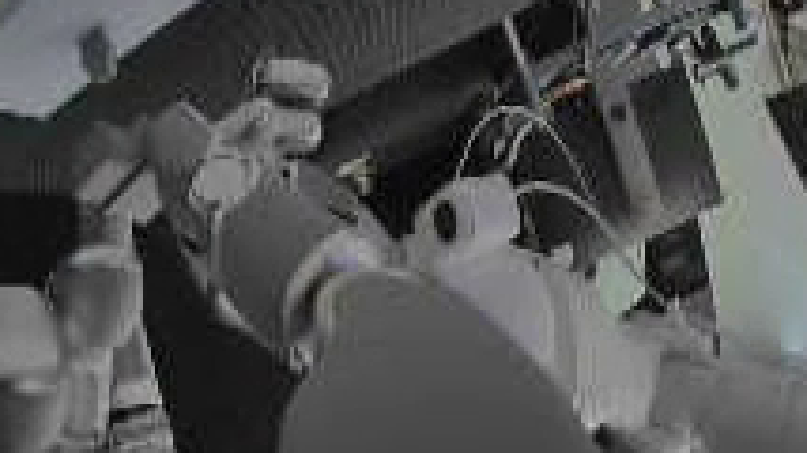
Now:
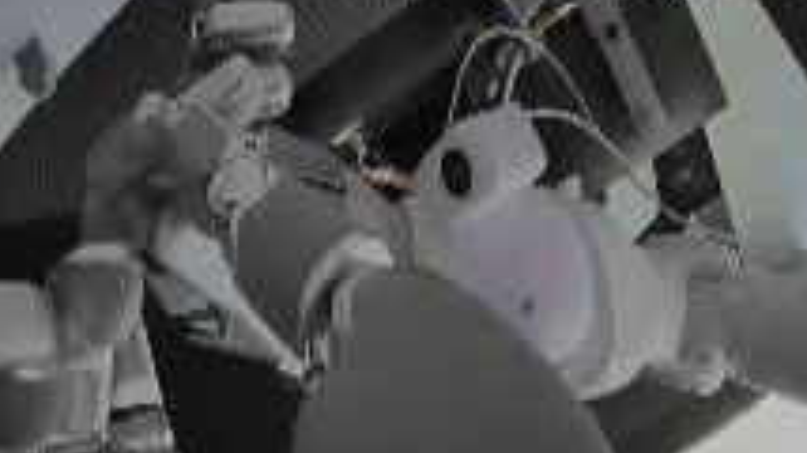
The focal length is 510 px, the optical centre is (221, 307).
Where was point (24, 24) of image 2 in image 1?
[96, 11]
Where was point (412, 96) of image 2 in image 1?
[420, 138]
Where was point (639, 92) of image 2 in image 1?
[638, 174]
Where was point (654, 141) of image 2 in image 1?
[648, 225]
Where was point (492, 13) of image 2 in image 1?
[507, 77]
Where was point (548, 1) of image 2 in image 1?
[562, 73]
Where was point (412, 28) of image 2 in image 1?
[429, 75]
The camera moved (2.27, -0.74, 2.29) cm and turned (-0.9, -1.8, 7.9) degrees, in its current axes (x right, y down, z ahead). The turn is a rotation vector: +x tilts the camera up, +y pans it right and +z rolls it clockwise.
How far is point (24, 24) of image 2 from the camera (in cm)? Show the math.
Same point in image 1: (96, 11)
Lens distortion: too large to triangulate
Estimated depth ≈ 23.2 cm
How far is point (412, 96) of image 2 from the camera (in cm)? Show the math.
Same point in image 1: (420, 138)
Lens distortion: too large to triangulate
Estimated depth ≈ 126.2 cm
